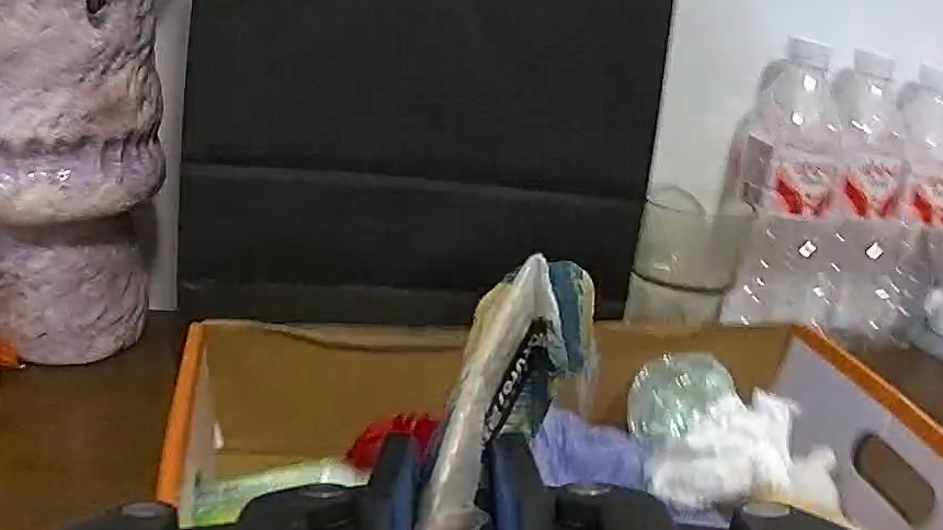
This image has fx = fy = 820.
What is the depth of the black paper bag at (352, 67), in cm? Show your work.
True size ≈ 25.1 cm
Endpoints: (186, 48), (661, 103)
Apparent size = √((661 - 186)² + (103 - 48)²) = 478 px
Distance from the camera = focal length × true size / apparent size = 820 × 25.1 / 478 = 43.1 cm
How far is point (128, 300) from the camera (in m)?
0.47
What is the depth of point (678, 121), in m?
0.56
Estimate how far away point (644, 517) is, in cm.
9.5
